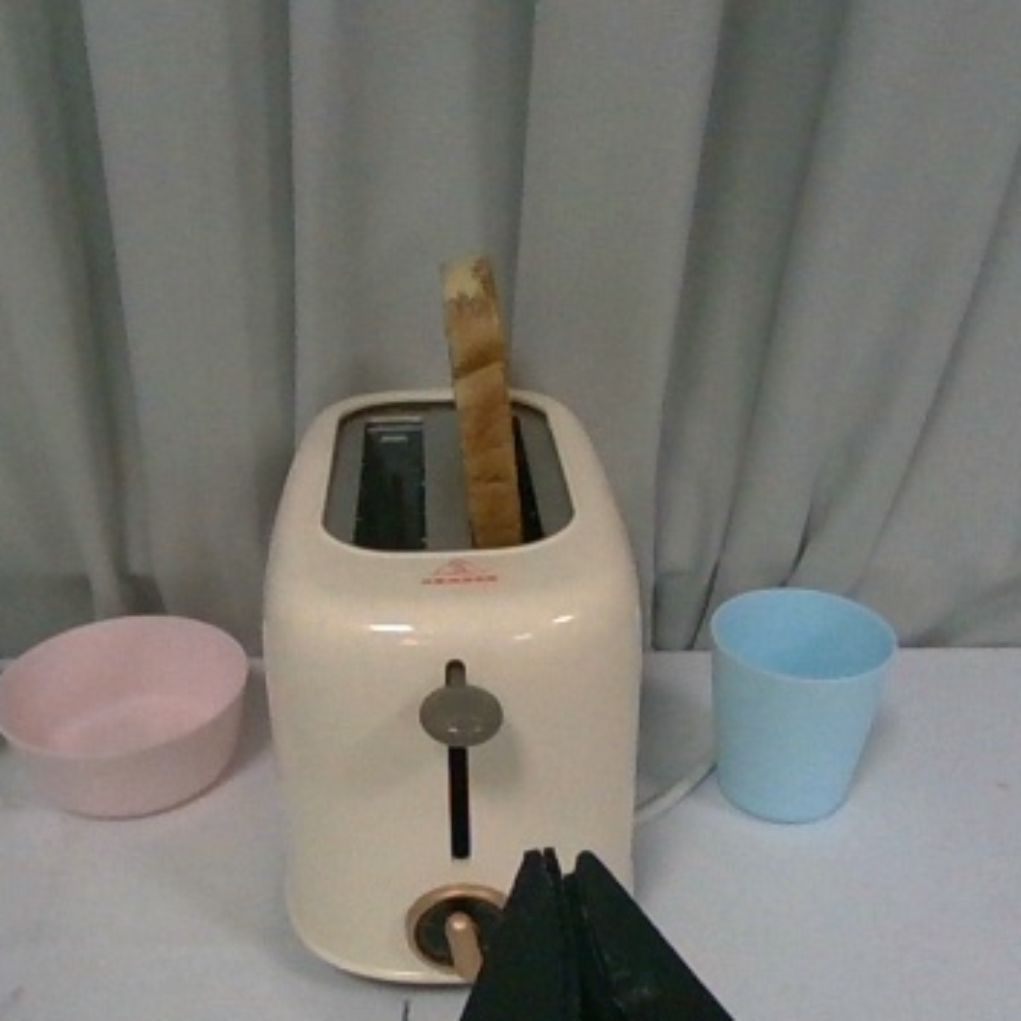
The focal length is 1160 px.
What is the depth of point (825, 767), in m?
0.479
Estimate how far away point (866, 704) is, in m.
0.462
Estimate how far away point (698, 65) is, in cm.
43.2
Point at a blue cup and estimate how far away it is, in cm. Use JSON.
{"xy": [770, 767], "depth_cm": 48.2}
